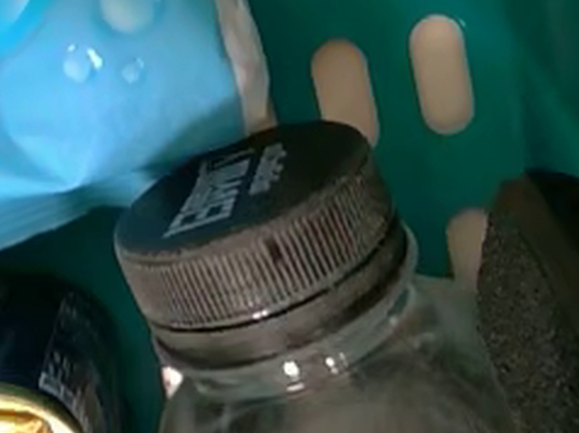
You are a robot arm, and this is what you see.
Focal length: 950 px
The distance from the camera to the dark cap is 123 millimeters.
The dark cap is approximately 38 millimeters in width.
